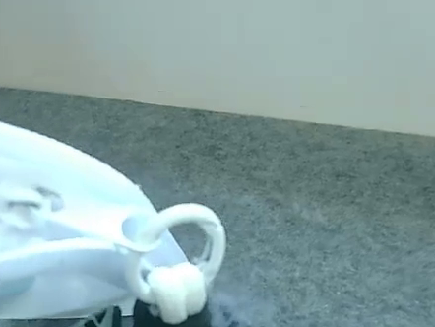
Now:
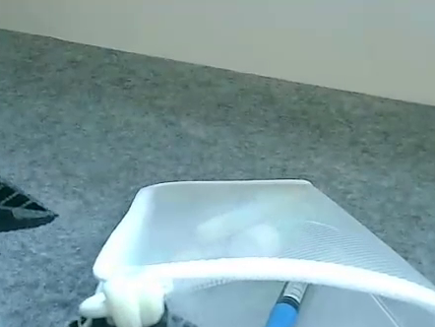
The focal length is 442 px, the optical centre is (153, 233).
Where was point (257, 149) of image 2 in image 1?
[401, 238]
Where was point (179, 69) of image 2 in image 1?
[281, 129]
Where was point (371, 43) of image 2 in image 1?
out of view
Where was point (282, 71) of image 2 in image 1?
[419, 125]
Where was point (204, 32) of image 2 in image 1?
[312, 85]
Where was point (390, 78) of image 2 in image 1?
out of view
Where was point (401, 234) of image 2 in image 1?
out of view
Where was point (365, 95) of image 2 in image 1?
out of view
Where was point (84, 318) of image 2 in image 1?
on the gripper
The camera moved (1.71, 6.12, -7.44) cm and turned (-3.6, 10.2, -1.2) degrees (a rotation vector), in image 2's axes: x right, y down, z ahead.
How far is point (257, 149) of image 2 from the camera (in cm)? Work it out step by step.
Same point in image 1: (401, 238)
Lens distortion: small
Corrected for the turn = (401, 238) rotated by (3.6, -10.2, 1.2) degrees = (306, 215)
Parallax in y = 215 - 149 = 66 px
Pixels from centre = 215 - 233 = -18 px
Depth = (focal length × move down - pixels from centre × move ahead) / parallax = (442 × 6.12 - (-18) × (-7.44)) / 66 = (2705.04 - 133.92) / 66 = 2571.12 / 66 = 39.0 cm
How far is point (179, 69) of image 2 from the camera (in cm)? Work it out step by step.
Same point in image 1: (281, 129)
Lens distortion: small
Corrected for the turn = (281, 129) rotated by (3.6, -10.2, 1.2) degrees = (203, 105)
Parallax in y = 105 - 69 = 36 px
Pixels from centre = 105 - 233 = -128 px
Depth = (focal length × move down - pixels from centre × move ahead) / parallax = (442 × 6.12 - (-128) × (-7.44)) / 36 = (2705.04 - 952.32) / 36 = 1752.72 / 36 = 48.7 cm
